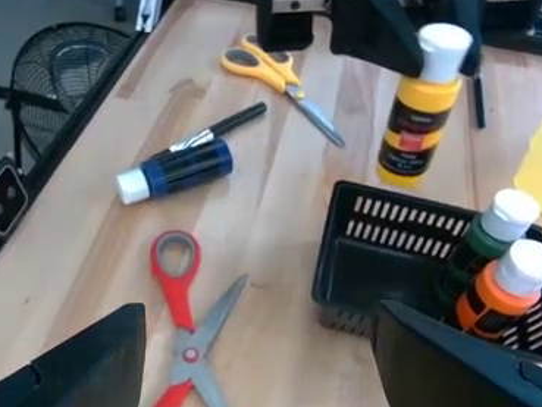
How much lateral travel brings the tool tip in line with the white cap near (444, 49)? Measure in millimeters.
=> 103mm right
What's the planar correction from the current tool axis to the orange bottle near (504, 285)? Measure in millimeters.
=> 152mm right, 62mm down
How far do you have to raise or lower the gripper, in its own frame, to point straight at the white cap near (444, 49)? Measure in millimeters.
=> 66mm up
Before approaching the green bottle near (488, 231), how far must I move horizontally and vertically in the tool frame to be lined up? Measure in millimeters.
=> 155mm right, 40mm down
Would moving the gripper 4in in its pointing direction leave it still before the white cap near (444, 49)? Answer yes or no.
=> yes
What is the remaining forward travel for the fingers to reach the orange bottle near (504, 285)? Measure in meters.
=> approximately 0.155m
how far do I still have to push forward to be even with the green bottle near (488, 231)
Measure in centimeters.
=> approximately 18.9cm
